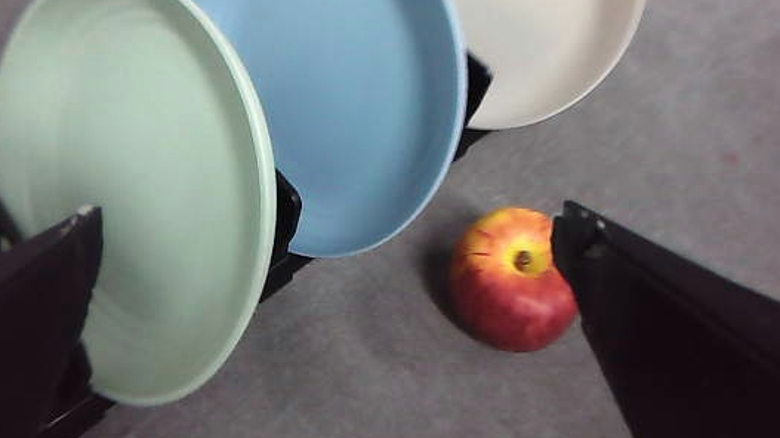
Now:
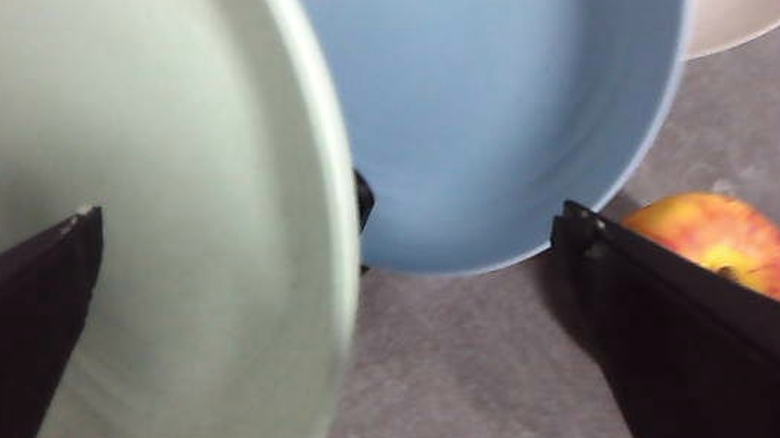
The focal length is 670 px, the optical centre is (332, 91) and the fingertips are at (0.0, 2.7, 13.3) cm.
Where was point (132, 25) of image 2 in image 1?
[158, 94]
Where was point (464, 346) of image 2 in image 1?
[368, 316]
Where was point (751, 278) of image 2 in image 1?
[540, 258]
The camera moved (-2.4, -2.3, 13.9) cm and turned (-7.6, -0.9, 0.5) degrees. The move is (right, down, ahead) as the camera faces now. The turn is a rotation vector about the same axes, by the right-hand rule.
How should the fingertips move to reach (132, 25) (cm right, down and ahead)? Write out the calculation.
Match in image 1: (158, 94)
Lens distortion: small
Corrected for the turn = (158, 94) rotated by (7.6, 0.9, -0.5) degrees = (167, 6)
Shift in x = 167 - 132 = 35 px
Pixels from centre = 167 - 332 = -165 px
Depth = (focal length · move right - pixels from centre · move ahead) / shift = (670 · (-2.4) - (-165) · 13.9) / 35 = (-1608 - (-2293.5)) / 35 = 685.5 / 35 = 19.6 cm
Right of the camera = (x - centre x) · depth / focal length = (132 - 332) · 19.6 / 670 = -5.9 cm
Down from the camera = (y - centre y) · depth / focal length = (25 - 91) · 19.6 / 670 = -1.9 cm
Offset = (right, down, depth) - fingertips = (-5.9, -1.9, 19.6) - (0.0, 2.7, 13.3) = (-5.9, -4.6, 6.3) cm
Would the fingertips close on that exact spot? no
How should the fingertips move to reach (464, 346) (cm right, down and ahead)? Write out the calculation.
Match in image 1: (368, 316)
Lens distortion: small
Corrected for the turn = (368, 316) rotated by (7.6, 0.9, -0.5) degrees = (379, 221)
Shift in y = 221 - 346 = -125 px
Pixels from centre = 221 - 91 = 130 px
Depth = (focal length · move down - pixels from centre · move ahead) / shift = (670 · (-2.3) - 130 · 13.9) / (-125) = (-1541 - 1807) / (-125) = -3348 / (-125) = 26.8 cm
Right of the camera = (x - centre x) · depth / focal length = (464 - 332) · 26.8 / 670 = 5.3 cm
Down from the camera = (y - centre y) · depth / focal length = (346 - 91) · 26.8 / 670 = 10.2 cm
Offset = (right, down, depth) - fingertips = (5.3, 10.2, 26.8) - (0.0, 2.7, 13.3) = (5.3, 7.5, 13.5) cm
Would the fingertips close on that exact spot? no
